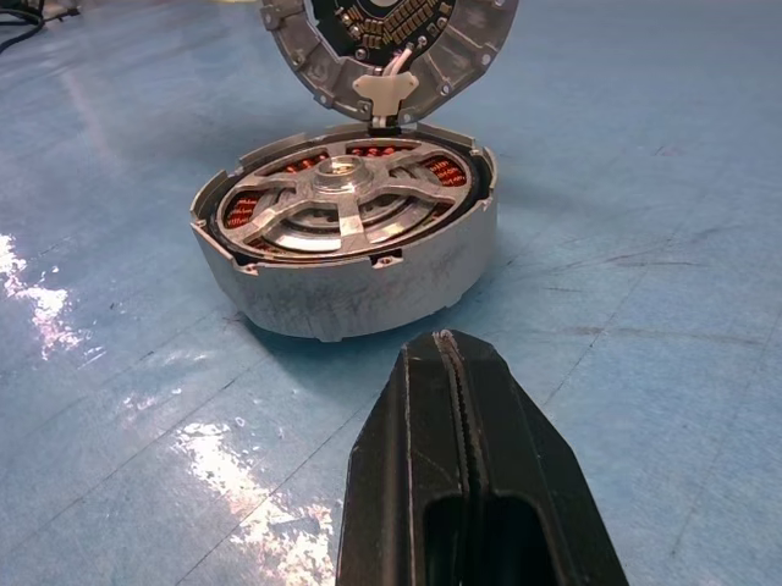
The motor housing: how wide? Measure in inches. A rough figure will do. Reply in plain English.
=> The physical width of the motor housing comes out to 3 inches.
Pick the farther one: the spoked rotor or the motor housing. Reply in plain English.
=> Checking the spoked rotor against the motor housing, the farther from the camera turns out to be the spoked rotor.
